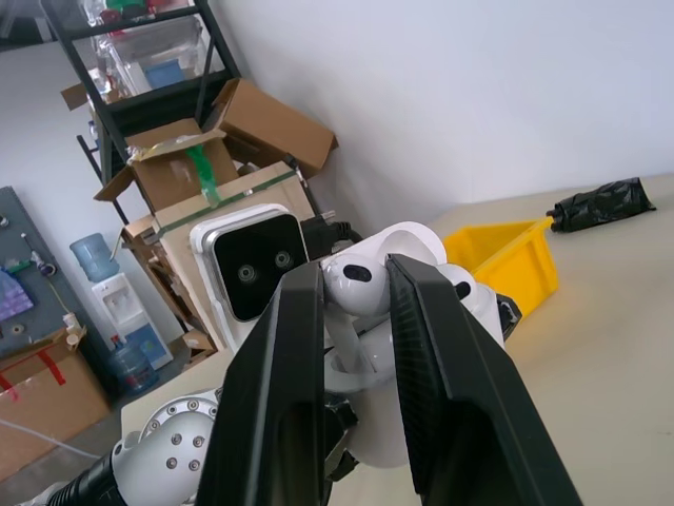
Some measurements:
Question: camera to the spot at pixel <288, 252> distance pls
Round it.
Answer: Close to 0.19 m.

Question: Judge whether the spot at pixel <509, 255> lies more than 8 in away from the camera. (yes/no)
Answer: yes

